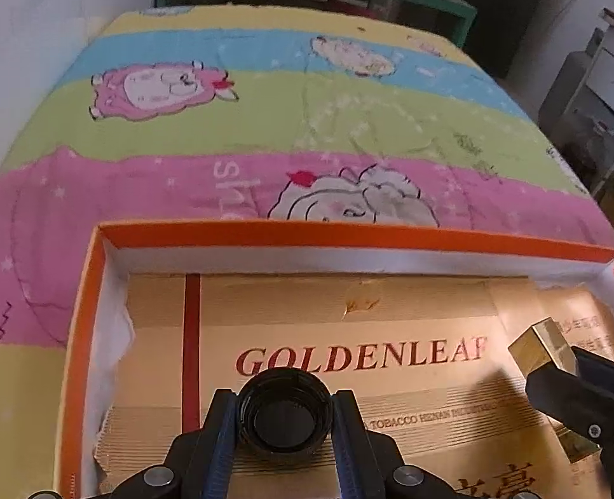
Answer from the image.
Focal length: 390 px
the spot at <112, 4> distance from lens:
43.6 centimeters
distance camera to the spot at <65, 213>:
17.6 centimeters
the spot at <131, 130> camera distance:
23.3 centimeters
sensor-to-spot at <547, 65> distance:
172.0 centimeters
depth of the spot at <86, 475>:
9.3 centimeters
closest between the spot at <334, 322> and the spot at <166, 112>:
the spot at <334, 322>
